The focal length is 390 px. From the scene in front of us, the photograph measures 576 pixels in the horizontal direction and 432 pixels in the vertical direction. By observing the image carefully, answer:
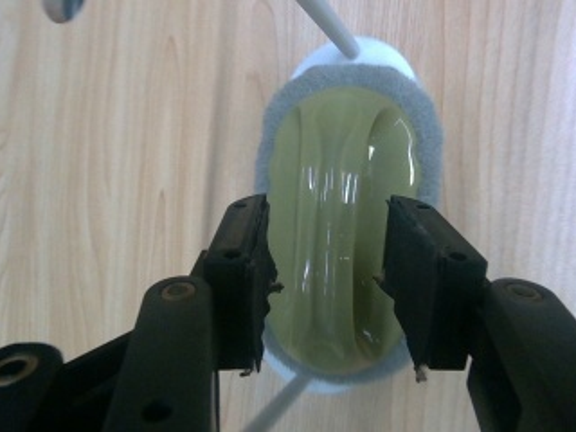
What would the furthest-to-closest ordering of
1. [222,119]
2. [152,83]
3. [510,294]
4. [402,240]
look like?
[152,83] → [222,119] → [402,240] → [510,294]

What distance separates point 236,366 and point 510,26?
0.602 ft

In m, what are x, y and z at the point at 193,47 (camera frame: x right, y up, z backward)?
(-0.058, 0.103, -0.240)

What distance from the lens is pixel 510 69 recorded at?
0.565 ft

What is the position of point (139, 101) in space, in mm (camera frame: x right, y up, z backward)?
(-98, 76, -258)

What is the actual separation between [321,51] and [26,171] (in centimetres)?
26.0

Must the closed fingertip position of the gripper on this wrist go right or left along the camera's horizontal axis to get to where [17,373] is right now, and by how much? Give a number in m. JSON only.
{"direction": "left", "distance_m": 0.051}

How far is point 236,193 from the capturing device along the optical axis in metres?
0.232

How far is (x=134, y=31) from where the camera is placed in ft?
0.845

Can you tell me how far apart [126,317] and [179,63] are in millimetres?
174

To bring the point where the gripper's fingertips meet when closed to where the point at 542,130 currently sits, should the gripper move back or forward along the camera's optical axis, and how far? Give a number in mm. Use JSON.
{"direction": "forward", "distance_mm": 57}

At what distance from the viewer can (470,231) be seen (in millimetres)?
182

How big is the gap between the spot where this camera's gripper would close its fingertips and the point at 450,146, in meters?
0.104

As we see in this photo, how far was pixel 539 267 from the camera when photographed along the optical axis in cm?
17.1

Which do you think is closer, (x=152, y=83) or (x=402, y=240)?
(x=402, y=240)

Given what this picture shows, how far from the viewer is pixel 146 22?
0.253 metres

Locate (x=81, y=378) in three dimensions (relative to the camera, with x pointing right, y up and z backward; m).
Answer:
(-0.033, -0.026, -0.062)

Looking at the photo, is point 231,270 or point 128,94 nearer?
point 231,270

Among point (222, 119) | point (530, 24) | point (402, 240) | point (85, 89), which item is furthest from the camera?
point (85, 89)

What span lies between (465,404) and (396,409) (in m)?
0.034

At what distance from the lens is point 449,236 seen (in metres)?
0.083

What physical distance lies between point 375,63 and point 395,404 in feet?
0.549

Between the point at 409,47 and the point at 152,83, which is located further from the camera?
the point at 152,83

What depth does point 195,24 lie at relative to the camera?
238 mm

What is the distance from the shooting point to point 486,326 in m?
0.068

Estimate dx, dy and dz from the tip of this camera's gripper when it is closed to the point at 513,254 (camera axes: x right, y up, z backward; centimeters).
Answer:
(9.1, -1.5, -6.3)

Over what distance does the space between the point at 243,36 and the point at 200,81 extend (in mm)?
38
